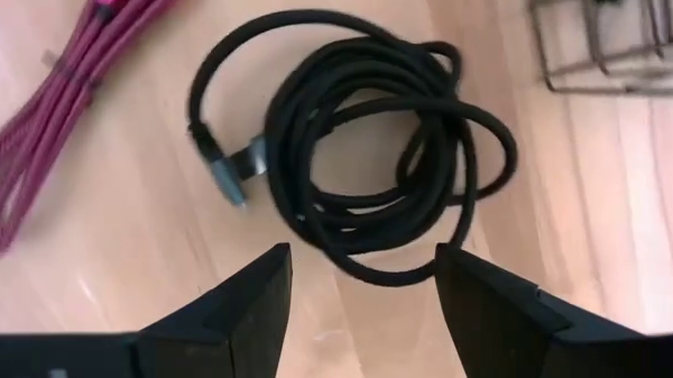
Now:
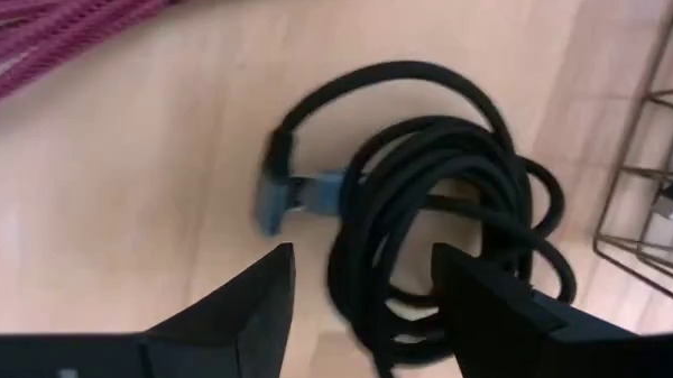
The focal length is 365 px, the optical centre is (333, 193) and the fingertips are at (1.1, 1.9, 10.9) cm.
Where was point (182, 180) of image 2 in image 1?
[169, 202]
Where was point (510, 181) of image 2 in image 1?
[405, 67]
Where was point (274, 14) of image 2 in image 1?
[167, 58]
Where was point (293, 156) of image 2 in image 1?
[216, 140]
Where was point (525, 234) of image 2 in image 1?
[444, 107]
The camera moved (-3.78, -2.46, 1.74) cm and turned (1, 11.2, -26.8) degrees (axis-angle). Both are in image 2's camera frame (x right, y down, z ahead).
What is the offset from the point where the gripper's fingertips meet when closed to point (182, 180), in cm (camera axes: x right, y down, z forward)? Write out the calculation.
In image 1: (169, 202)
Lens distortion: small
With the camera's turn undone = (169, 202) rotated by (-1, -11.2, 26.8) degrees = (91, 108)
Disparity in x = 91 - 182 = -91 px
Pixels from centre = 91 - 333 = -242 px
Depth = (focal length * move right - pixels from centre * move ahead) / disparity = (365 * (-3.78) - (-242) * 1.74) / (-91) = (-1379.7 - (-421.08)) / (-91) = -958.62 / (-91) = 10.5 cm
Right of the camera = (x - centre x) * depth / focal length = (182 - 333) * 10.5 / 365 = -4.3 cm
Down from the camera = (y - centre y) * depth / focal length = (180 - 193) * 10.5 / 365 = -0.4 cm
From the fingertips = (right, down, depth) - fingertips = (-4.3, -0.4, 10.5) - (1.1, 1.9, 10.9) = (-5.4, -2.3, -0.4) cm
Between the fingers? no
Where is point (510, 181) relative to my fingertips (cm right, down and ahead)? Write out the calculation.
In image 1: (405, 67)
Lens distortion: small
With the camera's turn undone = (405, 67) rotated by (-1, -11.2, 26.8) degrees = (381, 106)
Disparity in x = 381 - 510 = -129 px
Pixels from centre = 381 - 333 = 48 px
Depth = (focal length * move right - pixels from centre * move ahead) / disparity = (365 * (-3.78) - 48 * 1.74) / (-129) = (-1379.7 - 83.52) / (-129) = -1463.22 / (-129) = 11.3 cm
Right of the camera = (x - centre x) * depth / focal length = (510 - 333) * 11.3 / 365 = 5.5 cm
Down from the camera = (y - centre y) * depth / focal length = (181 - 193) * 11.3 / 365 = -0.4 cm
From the fingertips = (right, down, depth) - fingertips = (5.5, -0.4, 11.3) - (1.1, 1.9, 10.9) = (4.4, -2.3, 0.4) cm
Between the fingers? no
